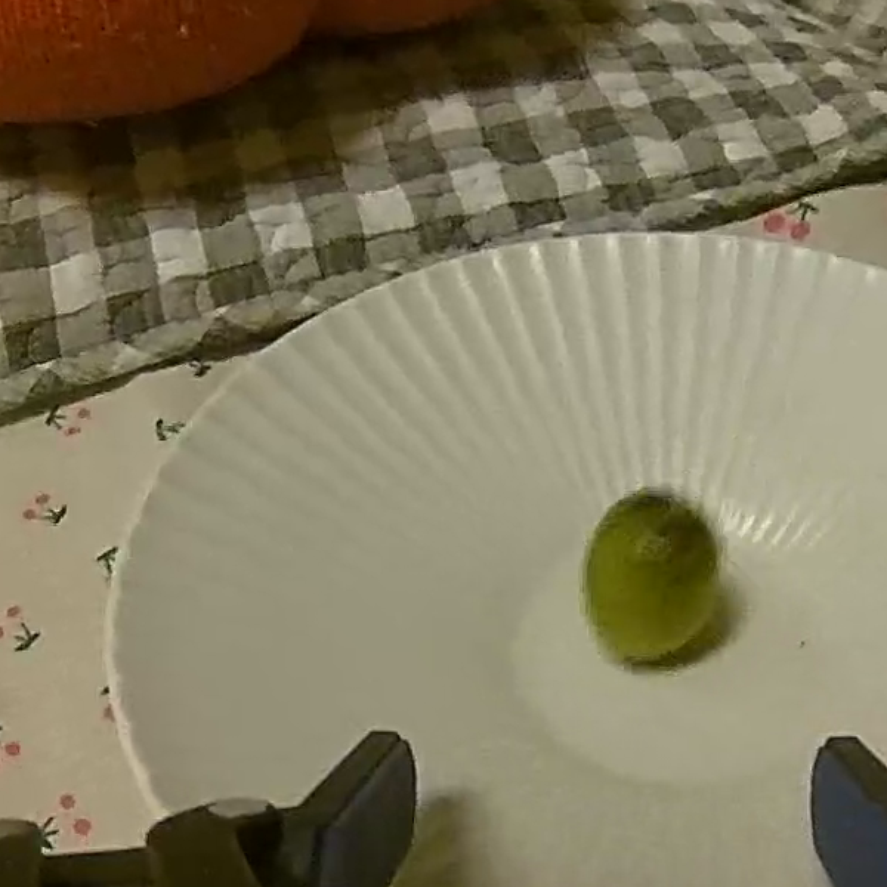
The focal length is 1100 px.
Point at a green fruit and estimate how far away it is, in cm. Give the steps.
Position in the image: (652, 568)
Edge pixels: (583, 577), (719, 577)
Span in pixels = 719 - 583 = 136 px
Physical span: about 2.6 cm
Depth = focal length * physical span / span in pixels = 1100 * 2.6 / 136 = 21.0 cm
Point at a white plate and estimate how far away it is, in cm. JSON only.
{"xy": [357, 541], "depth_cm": 22.3}
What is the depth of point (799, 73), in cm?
37.6
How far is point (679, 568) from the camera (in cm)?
20.7
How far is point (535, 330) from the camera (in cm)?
26.4
